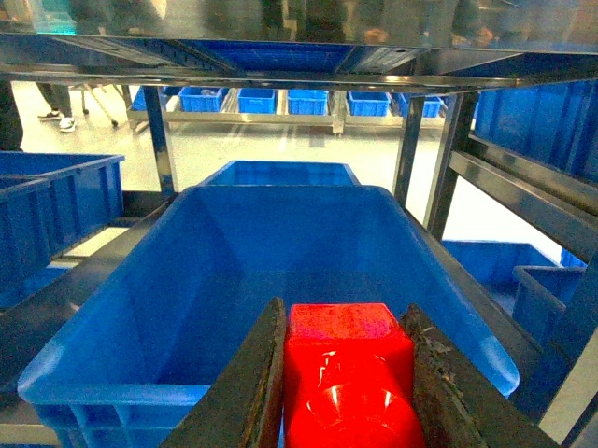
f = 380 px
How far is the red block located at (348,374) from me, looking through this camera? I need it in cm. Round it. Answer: 8 cm
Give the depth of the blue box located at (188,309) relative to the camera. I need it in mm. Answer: 547 mm
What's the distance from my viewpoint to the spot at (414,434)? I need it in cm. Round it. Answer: 7 cm
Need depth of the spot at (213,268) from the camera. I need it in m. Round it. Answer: 0.66 m
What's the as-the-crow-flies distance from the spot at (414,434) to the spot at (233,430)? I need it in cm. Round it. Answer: 3 cm
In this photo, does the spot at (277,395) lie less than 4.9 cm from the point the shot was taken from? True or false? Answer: false
